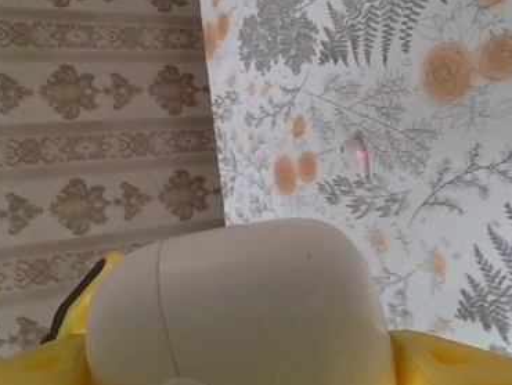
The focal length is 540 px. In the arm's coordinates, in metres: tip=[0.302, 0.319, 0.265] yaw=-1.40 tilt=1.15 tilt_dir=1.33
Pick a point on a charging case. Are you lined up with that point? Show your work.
Charging case: at (240, 351)
Going straight down, the gripper lands at: (246, 356)
Gap right in the picture ≈ 0.008 m
Gap up in the picture ≈ 0.005 m
Picture right, in the arm's axes = (cos(yaw), sin(yaw)) = (cos(-1.40), sin(-1.40)) = (0.170, -0.985)
Picture up, in the arm's axes = (-sin(yaw), cos(yaw)) = (0.985, 0.170)
Move = gap right * picture right + gap up * picture up = 0.008 * (0.170, -0.985) + 0.005 * (0.985, 0.170) = (0.006, -0.007) m
Goal = tip + move = (0.302, 0.319) + (0.006, -0.007) = (0.308, 0.312) m
Distance to move = sqrt(0.006^2 + (-0.007)^2) = 0.009 m
Lined up (within 0.02 m)? 0.009 < 0.02, so yes
